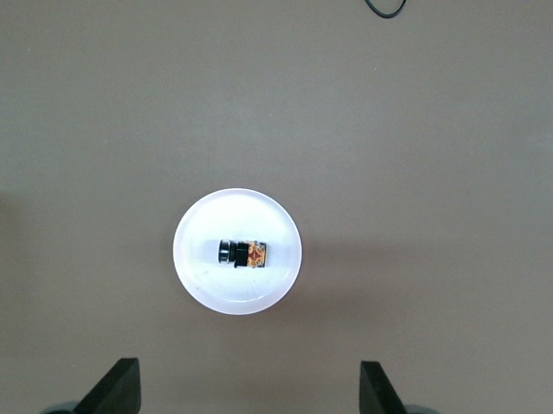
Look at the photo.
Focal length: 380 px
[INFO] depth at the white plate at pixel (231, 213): 54.7 centimetres.
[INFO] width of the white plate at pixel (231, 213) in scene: 18.6 centimetres.
